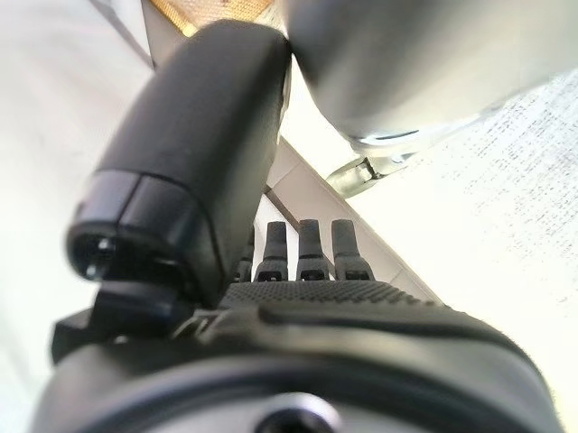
The spot at pixel (477,296) from the spot at pixel (28,279), distance (centimetres)?
74.3

depth from camera for the spot at pixel (17,356)
(in centimetres)
28.5

how about the spot at pixel (23,205), is it farther than 15 cm from the camera
Yes or no?
Yes

Give me the range from the camera to the spot at pixel (511,165). (in centimetres)
50.9

